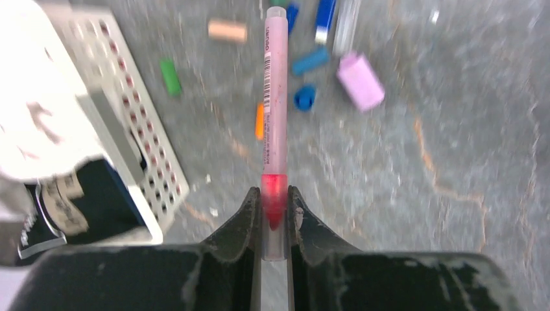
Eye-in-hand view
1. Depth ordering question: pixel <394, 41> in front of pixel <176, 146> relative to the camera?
yes
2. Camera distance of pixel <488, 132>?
The camera depth at pixel <488, 132> is 236 mm.
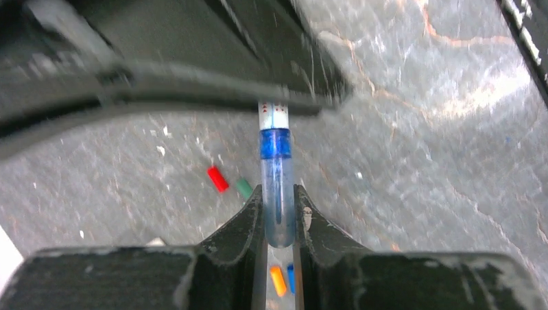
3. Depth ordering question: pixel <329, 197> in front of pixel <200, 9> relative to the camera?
no
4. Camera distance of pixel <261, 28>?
The camera depth at pixel <261, 28> is 100 mm.
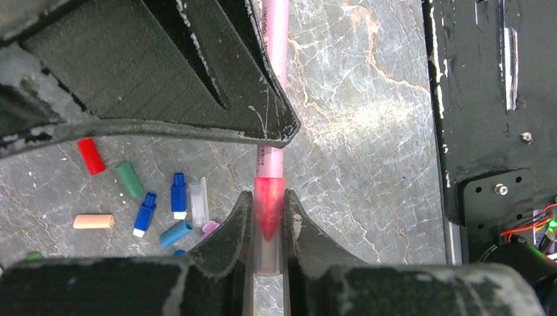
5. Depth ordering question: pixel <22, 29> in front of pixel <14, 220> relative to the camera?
yes
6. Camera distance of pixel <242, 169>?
The camera depth at pixel <242, 169> is 286 mm.
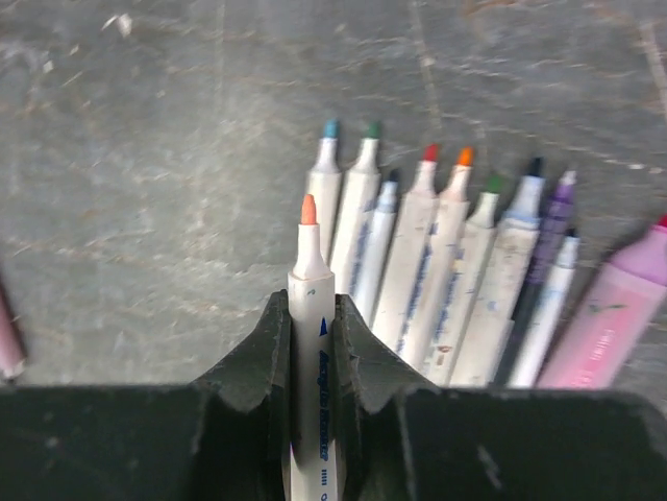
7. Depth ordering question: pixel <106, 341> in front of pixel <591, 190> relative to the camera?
no
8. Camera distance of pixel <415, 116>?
The camera depth at pixel <415, 116> is 180 mm.
